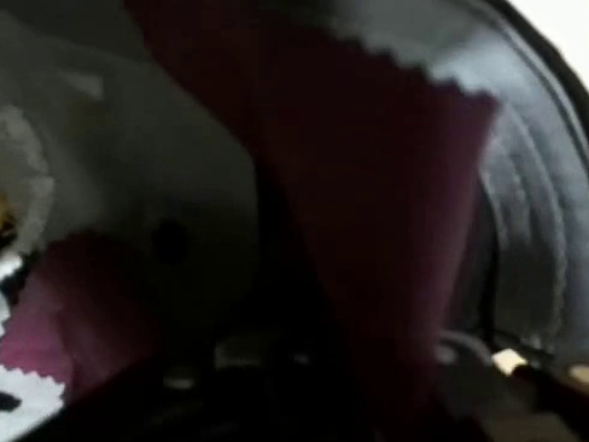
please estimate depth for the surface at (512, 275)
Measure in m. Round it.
0.21 meters.
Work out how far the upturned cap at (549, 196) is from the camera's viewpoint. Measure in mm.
195 millimeters.
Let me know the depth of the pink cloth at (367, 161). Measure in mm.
125 millimeters.
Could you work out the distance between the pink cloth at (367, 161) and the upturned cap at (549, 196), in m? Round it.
0.08 meters.
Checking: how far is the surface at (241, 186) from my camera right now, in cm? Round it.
20 centimeters.
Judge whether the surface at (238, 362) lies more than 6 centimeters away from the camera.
Yes.
